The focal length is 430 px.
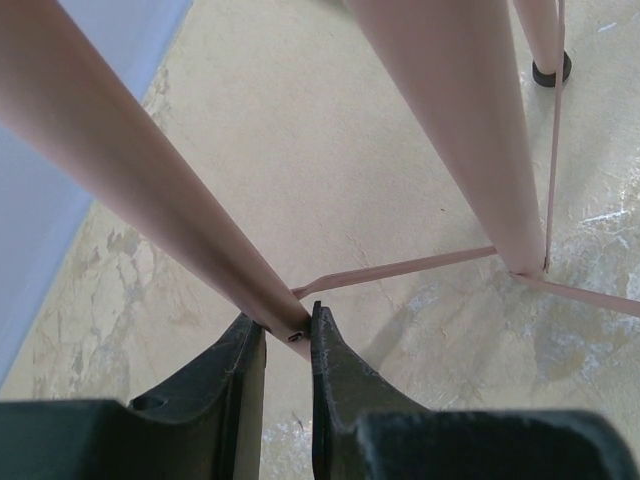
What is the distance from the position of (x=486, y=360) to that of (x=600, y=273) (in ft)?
0.250

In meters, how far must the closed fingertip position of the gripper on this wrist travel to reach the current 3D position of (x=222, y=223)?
0.068

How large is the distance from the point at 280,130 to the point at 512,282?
0.210 m

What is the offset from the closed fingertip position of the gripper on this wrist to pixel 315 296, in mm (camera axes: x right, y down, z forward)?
(7, 14, 157)

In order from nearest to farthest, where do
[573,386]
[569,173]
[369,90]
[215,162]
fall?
[573,386] < [569,173] < [369,90] < [215,162]

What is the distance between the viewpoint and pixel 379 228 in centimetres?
29.3

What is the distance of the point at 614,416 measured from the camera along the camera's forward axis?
0.700ft

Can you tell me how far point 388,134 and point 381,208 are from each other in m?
0.054

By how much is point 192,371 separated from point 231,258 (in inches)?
0.98

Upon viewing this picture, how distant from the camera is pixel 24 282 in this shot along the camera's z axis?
466 millimetres

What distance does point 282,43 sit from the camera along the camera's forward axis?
0.372 m

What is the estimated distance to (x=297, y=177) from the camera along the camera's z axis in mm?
334

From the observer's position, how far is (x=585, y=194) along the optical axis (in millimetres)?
240

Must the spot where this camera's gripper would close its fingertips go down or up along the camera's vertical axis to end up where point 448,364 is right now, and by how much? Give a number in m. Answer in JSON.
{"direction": "down", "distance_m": 0.048}

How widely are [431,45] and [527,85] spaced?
0.245m

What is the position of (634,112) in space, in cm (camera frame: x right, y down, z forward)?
(17.3, -7.0, 23.7)

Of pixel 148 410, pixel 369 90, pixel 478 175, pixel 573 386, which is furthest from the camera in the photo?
pixel 369 90

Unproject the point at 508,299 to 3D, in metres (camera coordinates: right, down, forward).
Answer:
(0.108, 0.034, 0.247)

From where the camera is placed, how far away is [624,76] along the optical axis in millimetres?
244

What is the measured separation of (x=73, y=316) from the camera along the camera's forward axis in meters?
0.425

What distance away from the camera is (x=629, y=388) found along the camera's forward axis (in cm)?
21.3

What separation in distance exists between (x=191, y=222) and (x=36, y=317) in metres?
0.484

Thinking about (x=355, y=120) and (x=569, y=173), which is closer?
(x=569, y=173)

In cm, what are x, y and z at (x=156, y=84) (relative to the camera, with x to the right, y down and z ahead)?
(-17.1, -16.2, 44.3)

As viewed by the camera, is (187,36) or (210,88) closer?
(210,88)

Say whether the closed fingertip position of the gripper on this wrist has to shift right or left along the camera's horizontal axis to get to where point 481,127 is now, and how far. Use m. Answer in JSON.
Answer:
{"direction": "right", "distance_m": 0.041}

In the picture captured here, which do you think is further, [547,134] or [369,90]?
[369,90]
